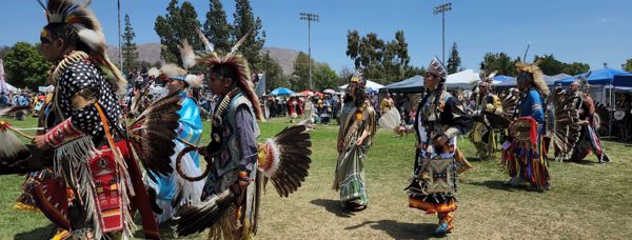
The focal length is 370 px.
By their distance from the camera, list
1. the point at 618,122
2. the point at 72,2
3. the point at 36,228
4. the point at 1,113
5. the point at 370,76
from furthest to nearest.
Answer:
the point at 370,76 → the point at 618,122 → the point at 36,228 → the point at 72,2 → the point at 1,113

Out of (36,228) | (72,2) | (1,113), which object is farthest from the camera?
(36,228)

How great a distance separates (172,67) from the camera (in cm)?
419

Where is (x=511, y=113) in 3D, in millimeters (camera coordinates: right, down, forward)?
(3751, -131, 7090)

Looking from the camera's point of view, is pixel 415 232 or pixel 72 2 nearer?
pixel 72 2

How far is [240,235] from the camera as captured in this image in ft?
8.97

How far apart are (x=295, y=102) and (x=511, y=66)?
1581 inches

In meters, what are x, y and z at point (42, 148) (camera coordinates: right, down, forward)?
(-1.70, 0.18, 2.29)

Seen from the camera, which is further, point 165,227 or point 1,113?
point 165,227

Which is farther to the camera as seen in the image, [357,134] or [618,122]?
[618,122]

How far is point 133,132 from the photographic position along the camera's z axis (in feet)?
9.34

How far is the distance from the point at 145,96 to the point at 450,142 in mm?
3803

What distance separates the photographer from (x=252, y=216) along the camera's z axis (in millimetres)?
2885

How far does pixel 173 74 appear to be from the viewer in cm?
416

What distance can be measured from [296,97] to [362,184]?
83.7 feet

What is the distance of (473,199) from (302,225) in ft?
8.91

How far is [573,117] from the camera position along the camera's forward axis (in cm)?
710

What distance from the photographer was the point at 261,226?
14.2 feet

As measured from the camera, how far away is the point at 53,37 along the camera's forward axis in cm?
251

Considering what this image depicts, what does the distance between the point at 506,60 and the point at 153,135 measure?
57.3 metres

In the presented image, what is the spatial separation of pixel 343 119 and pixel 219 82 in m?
2.56

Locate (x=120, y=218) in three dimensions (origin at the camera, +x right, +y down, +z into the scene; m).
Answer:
(-1.34, 0.68, 2.54)

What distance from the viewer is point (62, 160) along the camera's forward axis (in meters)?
2.38
